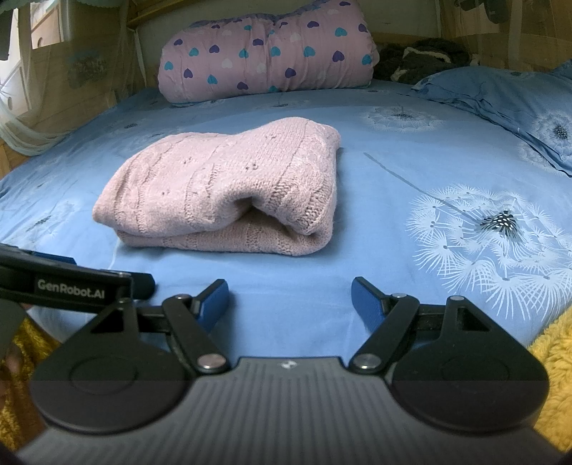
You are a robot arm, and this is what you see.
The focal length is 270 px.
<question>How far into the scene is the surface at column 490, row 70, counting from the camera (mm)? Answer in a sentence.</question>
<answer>The surface at column 490, row 70 has a depth from the camera of 544 mm.</answer>
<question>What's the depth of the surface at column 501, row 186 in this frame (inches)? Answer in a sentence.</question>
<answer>The surface at column 501, row 186 lies at roughly 9.3 in from the camera.</answer>
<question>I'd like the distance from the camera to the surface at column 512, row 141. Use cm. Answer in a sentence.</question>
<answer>The z-distance from the camera to the surface at column 512, row 141 is 34.7 cm.</answer>
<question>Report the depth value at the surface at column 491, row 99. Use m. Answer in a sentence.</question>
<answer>Looking through the camera, the surface at column 491, row 99 is about 0.458 m away.</answer>
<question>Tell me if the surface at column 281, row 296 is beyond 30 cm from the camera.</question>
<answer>No.</answer>
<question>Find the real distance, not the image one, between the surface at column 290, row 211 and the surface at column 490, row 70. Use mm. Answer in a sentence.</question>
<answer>The actual distance between the surface at column 290, row 211 and the surface at column 490, row 70 is close to 863 mm.</answer>
